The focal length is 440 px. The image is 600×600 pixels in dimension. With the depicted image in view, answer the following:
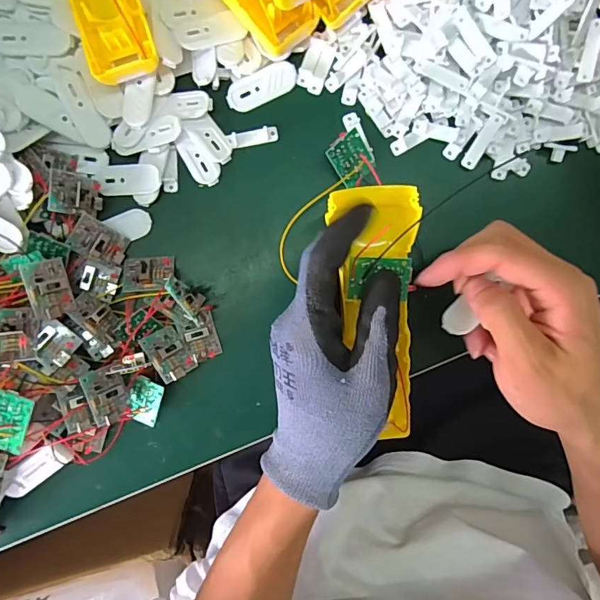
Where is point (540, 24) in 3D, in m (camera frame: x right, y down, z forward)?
(0.150, -0.172, 0.281)

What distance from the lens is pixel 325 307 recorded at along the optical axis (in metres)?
0.23

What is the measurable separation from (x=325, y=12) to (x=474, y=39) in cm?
9.5

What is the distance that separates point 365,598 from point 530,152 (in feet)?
1.18

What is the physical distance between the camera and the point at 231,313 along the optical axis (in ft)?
1.05

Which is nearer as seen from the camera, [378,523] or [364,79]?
[364,79]

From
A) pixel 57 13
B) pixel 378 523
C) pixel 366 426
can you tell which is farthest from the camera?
pixel 378 523

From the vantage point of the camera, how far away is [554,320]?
0.23 meters

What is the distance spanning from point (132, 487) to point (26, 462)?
75mm

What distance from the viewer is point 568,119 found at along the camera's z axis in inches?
11.94

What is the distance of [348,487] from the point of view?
0.40 m

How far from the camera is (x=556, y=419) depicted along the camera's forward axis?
0.778 feet

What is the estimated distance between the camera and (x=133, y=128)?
29.5cm

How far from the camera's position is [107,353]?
307 millimetres

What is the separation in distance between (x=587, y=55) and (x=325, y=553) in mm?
418

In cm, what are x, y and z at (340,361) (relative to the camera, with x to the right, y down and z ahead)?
(2.2, 3.3, 24.0)

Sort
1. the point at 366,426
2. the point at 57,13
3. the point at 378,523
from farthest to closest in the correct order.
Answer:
the point at 378,523 > the point at 57,13 > the point at 366,426

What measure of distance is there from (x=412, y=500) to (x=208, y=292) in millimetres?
256

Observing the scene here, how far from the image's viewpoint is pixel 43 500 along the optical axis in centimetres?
32.7

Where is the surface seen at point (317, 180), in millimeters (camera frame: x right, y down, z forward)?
(12, -85, 316)

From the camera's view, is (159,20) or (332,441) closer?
(332,441)

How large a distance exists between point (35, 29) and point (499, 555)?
48.4cm

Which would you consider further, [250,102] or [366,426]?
[250,102]
